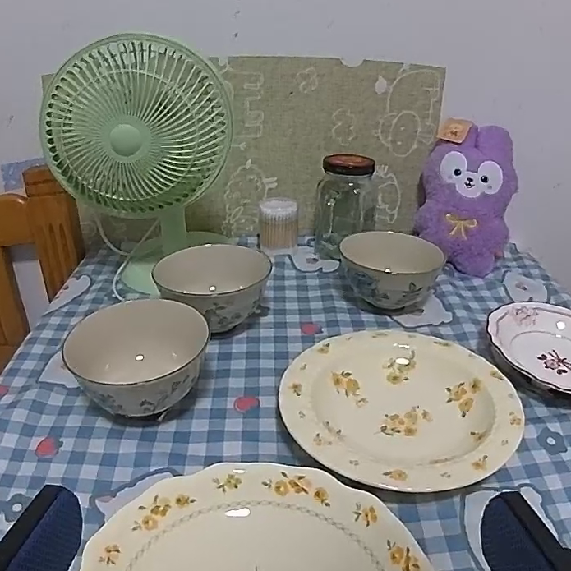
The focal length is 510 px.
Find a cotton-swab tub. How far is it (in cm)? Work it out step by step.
Position in the image: (279, 223)
Edges: (278, 198), (278, 254)
Size in the image = 254 - 198 = 56 px
True size ~ 8.0 cm
Distance = focal length * true size / size in the image = 510 * 8.0 / 56 = 72.9 cm
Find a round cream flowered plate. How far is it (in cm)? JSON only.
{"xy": [400, 408], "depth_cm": 43.6}
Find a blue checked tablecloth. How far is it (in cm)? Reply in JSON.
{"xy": [242, 382], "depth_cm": 47.7}
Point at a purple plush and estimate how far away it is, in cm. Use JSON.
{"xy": [468, 201], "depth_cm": 63.7}
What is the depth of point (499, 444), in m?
0.356
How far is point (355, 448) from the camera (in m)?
0.382
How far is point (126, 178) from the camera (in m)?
0.501
